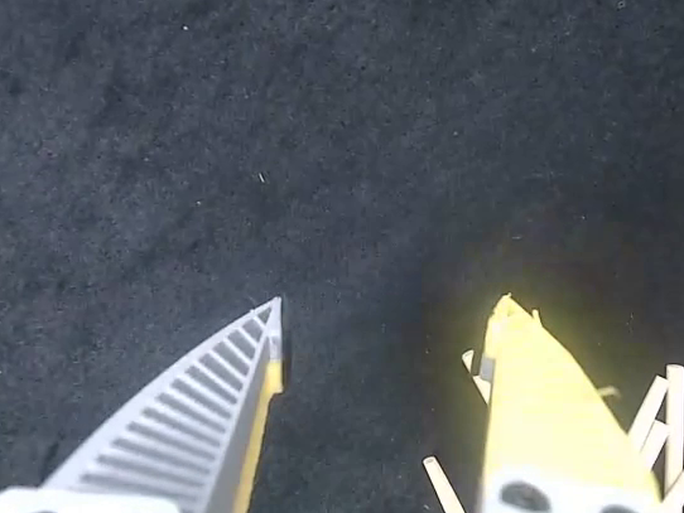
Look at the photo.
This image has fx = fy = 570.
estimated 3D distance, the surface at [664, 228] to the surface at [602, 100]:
5cm.
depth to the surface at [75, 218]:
18cm.
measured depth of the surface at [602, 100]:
19cm.
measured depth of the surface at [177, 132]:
18cm.
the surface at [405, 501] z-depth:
20cm.
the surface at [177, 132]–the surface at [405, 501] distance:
14cm.
